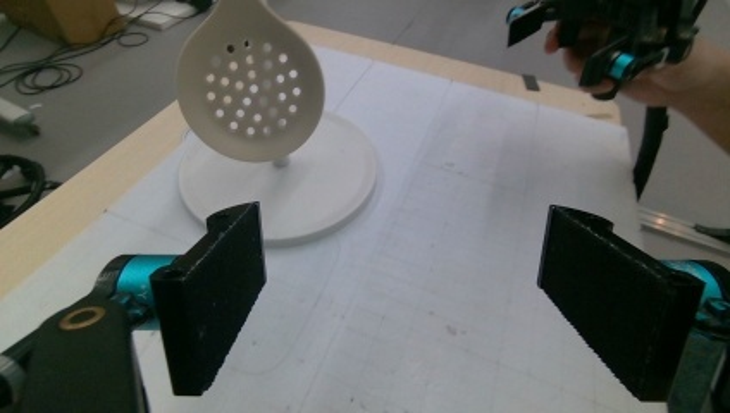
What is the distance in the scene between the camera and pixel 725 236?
1205 millimetres

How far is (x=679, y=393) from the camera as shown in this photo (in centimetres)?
6.9

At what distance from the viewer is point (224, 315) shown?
82mm

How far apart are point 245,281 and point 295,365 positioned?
0.212 m

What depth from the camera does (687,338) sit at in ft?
0.221

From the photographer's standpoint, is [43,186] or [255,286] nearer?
[255,286]

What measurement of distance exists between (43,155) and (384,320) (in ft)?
4.946

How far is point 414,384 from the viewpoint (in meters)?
0.274

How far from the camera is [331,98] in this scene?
506mm

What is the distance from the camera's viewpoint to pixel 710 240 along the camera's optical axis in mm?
1207

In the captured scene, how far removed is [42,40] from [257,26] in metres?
2.176

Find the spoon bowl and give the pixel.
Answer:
(250, 92)

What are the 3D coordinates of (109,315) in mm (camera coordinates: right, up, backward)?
(-42, -18, -61)

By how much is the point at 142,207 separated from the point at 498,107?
0.454m

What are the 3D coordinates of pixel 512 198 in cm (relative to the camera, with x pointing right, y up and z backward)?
(15.9, 0.8, -40.5)

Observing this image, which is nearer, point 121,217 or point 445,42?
point 121,217

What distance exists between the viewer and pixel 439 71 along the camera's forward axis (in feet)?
1.952

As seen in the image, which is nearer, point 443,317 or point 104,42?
point 443,317
